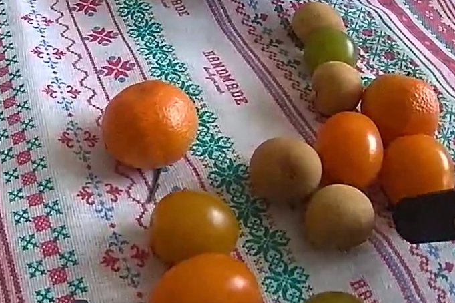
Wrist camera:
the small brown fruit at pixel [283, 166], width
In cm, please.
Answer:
2.9
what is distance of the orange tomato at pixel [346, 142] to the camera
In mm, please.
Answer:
192
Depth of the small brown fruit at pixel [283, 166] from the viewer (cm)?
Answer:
18.8
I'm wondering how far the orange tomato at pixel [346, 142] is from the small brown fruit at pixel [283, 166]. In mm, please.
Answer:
29
